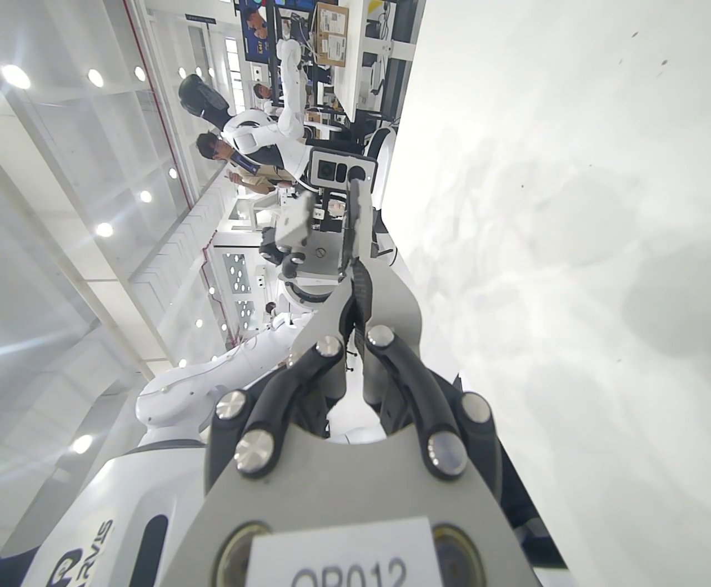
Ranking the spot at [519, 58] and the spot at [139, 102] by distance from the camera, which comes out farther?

spot at [139, 102]

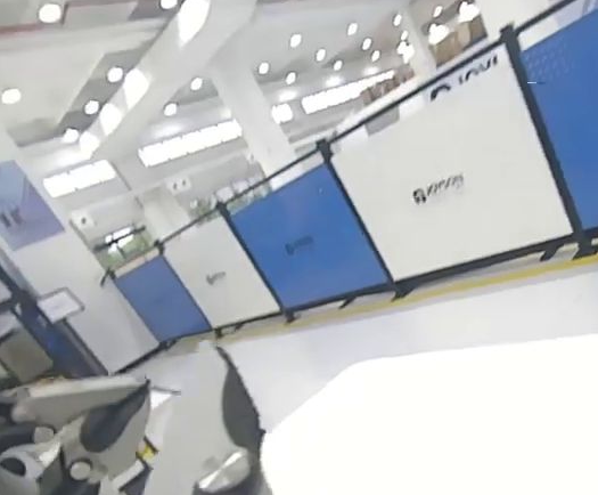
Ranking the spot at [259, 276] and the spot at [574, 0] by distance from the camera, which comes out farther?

spot at [259, 276]

